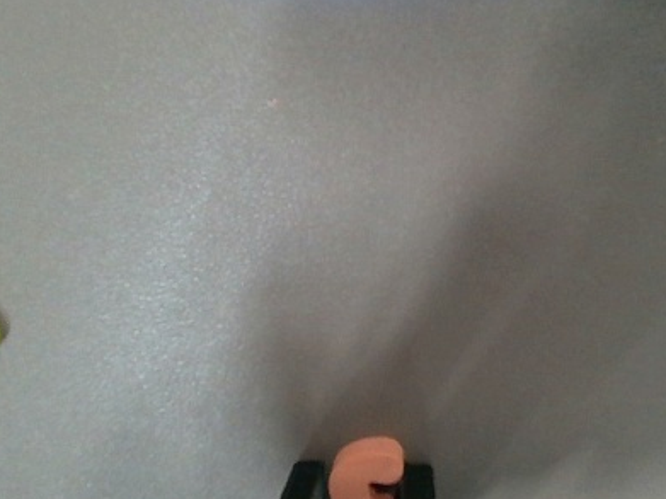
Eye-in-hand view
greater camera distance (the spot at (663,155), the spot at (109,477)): the spot at (109,477)
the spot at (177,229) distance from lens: 15 centimeters
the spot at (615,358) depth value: 14 centimeters
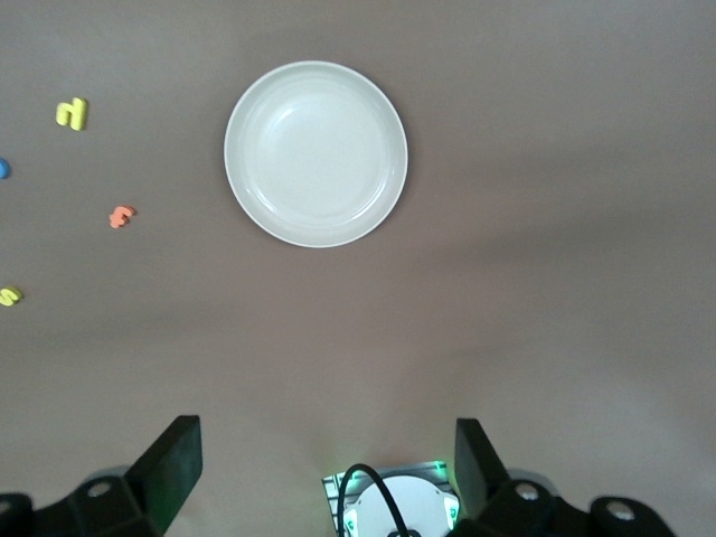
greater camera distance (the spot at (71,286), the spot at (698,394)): the spot at (698,394)
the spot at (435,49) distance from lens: 45 centimeters
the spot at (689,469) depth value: 69 centimeters
